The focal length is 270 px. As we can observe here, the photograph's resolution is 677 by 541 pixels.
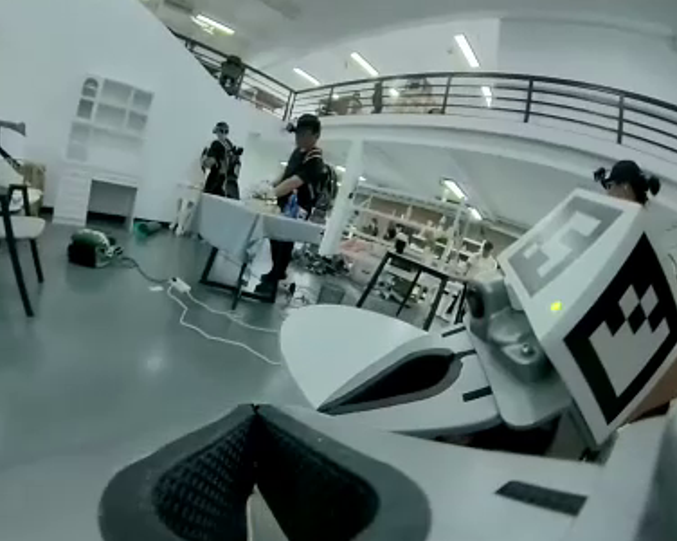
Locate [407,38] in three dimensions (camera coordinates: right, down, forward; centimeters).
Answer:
(210.3, -570.5, 590.7)

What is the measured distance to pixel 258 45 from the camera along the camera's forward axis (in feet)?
24.57

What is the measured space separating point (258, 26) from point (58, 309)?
30.996 ft

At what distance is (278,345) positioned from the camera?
1761mm

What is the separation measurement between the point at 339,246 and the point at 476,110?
351.8 centimetres

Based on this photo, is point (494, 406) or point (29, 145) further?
point (29, 145)

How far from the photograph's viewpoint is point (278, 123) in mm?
6488

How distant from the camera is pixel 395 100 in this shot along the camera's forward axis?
5.46 metres

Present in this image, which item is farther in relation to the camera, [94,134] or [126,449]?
[94,134]

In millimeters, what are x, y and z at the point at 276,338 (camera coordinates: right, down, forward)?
(-420, 478, 1854)

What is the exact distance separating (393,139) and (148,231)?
437.4cm

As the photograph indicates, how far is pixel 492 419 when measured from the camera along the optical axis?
0.12 metres

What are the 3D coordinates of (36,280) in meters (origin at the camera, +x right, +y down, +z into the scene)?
(-1.966, 0.067, 1.104)

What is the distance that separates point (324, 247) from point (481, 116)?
3.59 meters

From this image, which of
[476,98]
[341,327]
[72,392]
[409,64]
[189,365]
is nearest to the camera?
[341,327]

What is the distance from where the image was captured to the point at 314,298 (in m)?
3.03

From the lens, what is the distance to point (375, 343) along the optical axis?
608 millimetres

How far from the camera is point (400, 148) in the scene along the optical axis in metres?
5.09

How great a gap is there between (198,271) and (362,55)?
8.10m

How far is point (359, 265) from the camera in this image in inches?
209.98

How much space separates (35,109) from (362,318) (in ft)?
14.45

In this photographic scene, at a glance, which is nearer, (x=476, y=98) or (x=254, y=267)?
(x=254, y=267)

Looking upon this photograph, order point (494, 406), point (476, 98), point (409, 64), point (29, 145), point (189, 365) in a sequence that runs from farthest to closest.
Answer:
point (409, 64) > point (476, 98) > point (29, 145) > point (189, 365) > point (494, 406)
